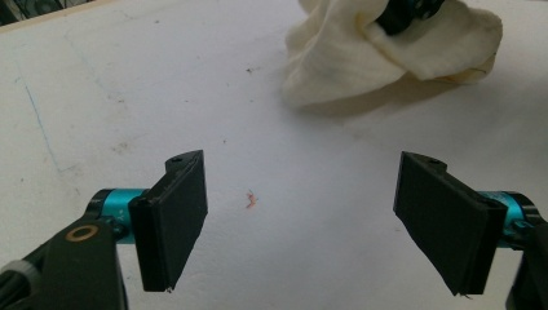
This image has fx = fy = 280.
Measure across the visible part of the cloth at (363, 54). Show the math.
Actual size ≈ 16.3 cm
Endpoints: (288, 54), (495, 54)
Size in pixels = 495 - 288 = 207 px
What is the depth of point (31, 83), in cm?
25.9
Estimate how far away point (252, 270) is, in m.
0.149
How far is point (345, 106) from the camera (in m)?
0.228
